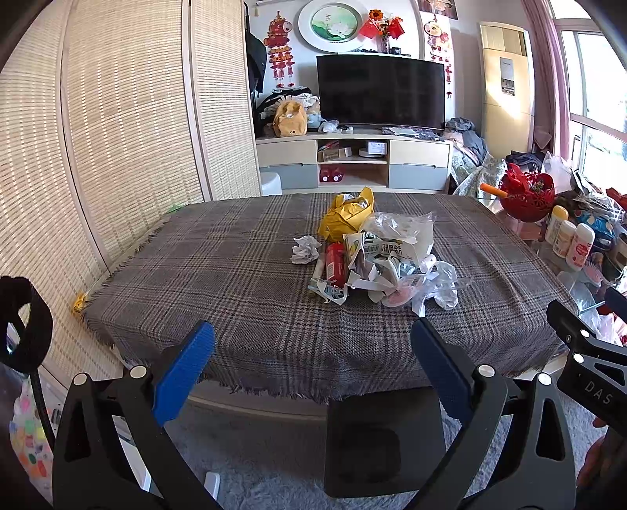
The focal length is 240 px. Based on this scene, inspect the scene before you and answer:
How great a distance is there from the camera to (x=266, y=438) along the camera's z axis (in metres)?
0.457

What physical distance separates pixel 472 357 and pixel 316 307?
24.0 cm

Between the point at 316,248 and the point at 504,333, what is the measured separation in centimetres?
35.6

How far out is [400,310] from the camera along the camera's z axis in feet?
1.016

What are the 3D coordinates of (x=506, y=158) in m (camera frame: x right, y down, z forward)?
(1.457, -0.714, 1.290)

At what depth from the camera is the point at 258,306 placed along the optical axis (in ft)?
1.101

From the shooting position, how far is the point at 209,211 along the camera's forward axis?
66.3 centimetres

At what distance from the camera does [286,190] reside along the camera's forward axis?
1.732 meters

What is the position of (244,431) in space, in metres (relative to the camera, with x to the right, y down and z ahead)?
(-0.176, 0.450, 0.469)

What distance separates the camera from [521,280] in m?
0.319

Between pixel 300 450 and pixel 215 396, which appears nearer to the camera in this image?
pixel 300 450

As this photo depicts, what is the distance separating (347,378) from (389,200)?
1.619 ft

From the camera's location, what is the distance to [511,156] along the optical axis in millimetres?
1233

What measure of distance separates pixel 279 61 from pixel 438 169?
1610 mm

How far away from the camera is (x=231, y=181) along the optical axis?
1.009 meters

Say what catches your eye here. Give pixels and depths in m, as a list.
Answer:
- yellow bag (345, 216): 0.407 m
- crumpled paper ball (305, 250): 0.406 m
- red tube (335, 265): 0.363 m
- grey plaid cloth (220, 275): 0.404 m

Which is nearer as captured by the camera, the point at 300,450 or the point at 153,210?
the point at 300,450

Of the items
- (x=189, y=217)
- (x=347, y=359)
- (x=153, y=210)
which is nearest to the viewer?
(x=347, y=359)
